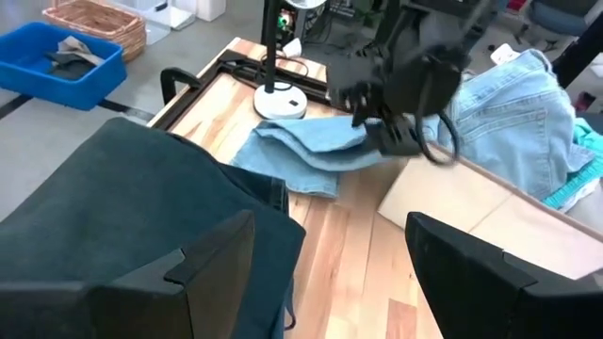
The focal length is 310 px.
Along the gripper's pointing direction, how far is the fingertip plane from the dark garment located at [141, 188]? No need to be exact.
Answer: About 0.21 m
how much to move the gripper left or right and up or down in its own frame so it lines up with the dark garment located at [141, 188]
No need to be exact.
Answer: Left by 0.19 m, down by 0.08 m
